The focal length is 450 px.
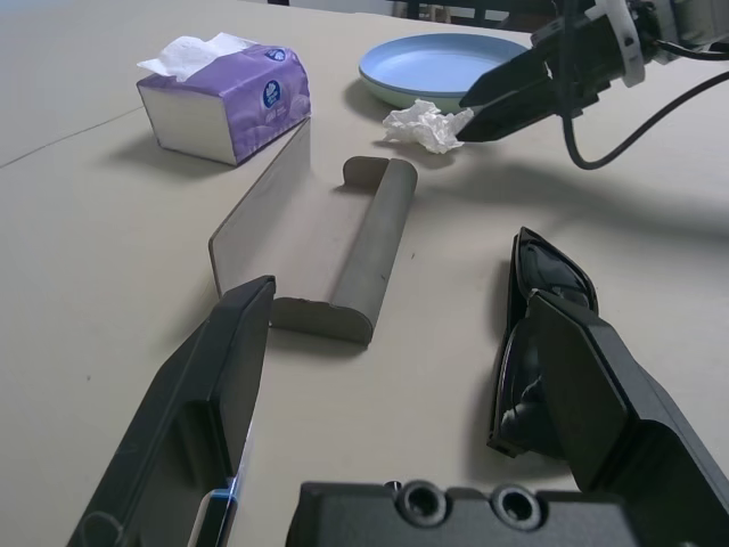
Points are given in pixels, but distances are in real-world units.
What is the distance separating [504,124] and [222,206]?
23.0 cm

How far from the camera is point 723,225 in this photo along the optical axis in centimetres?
31.6

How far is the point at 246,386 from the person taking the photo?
100mm

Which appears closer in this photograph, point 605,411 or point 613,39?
point 605,411

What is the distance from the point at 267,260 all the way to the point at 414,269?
0.309 ft

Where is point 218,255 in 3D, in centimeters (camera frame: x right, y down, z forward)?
(-7.3, -1.0, 22.8)

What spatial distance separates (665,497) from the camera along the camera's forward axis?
0.247ft

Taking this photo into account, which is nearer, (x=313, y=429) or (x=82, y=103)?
(x=313, y=429)

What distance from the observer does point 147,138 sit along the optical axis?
1.429 ft

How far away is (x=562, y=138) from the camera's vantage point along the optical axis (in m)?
0.421

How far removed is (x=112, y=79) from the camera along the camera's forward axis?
0.561 metres

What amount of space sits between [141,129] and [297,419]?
376 millimetres

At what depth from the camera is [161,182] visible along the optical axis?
1.225 feet

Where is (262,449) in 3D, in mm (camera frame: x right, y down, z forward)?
(-45, 78, 200)

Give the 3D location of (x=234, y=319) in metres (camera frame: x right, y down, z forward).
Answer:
(-0.028, 0.010, 0.098)

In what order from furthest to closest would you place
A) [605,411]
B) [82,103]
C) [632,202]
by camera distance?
1. [82,103]
2. [632,202]
3. [605,411]

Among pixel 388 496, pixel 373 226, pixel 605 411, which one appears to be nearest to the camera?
pixel 388 496

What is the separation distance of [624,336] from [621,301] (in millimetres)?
28

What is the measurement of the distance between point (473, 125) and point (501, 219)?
0.296ft

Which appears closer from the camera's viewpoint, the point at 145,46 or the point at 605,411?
the point at 605,411

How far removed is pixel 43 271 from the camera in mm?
293

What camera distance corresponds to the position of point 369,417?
21.1 centimetres

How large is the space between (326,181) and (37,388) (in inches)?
9.36
